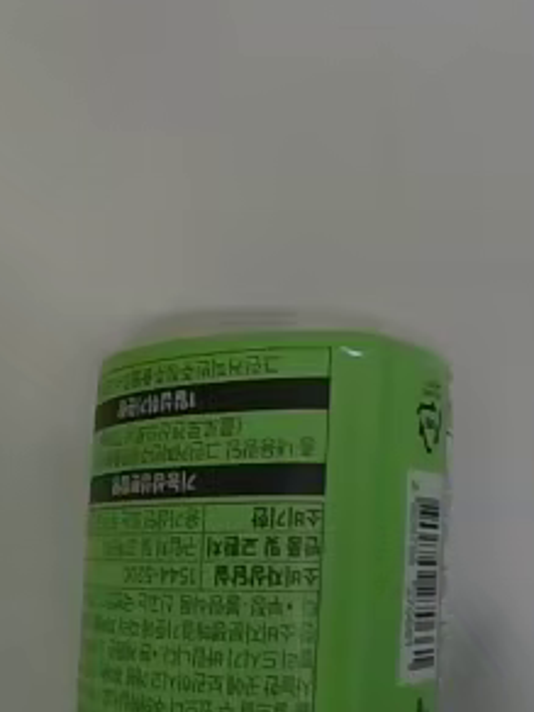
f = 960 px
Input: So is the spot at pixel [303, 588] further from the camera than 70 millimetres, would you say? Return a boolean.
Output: True
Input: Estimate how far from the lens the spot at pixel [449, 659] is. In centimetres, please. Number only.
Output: 18.9
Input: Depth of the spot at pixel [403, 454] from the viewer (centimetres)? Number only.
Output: 15.0
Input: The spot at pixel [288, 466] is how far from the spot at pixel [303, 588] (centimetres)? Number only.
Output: 1.8
